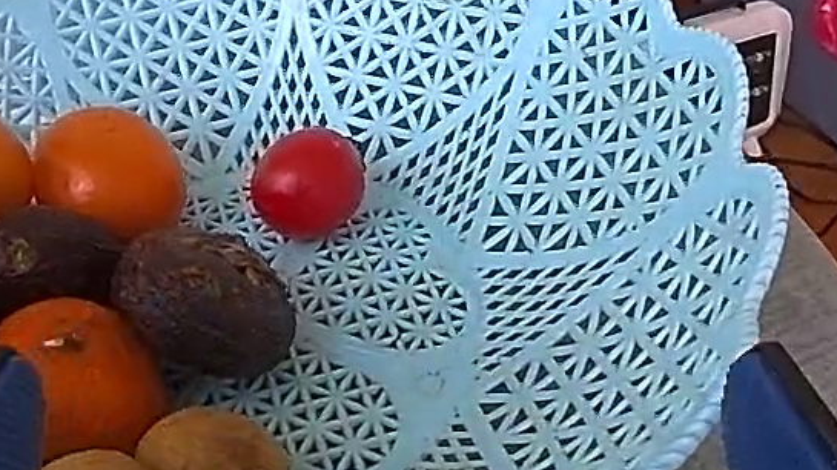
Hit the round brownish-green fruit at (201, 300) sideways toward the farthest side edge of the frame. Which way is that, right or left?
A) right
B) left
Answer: A
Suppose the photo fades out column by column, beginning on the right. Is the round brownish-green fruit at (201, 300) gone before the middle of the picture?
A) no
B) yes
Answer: A
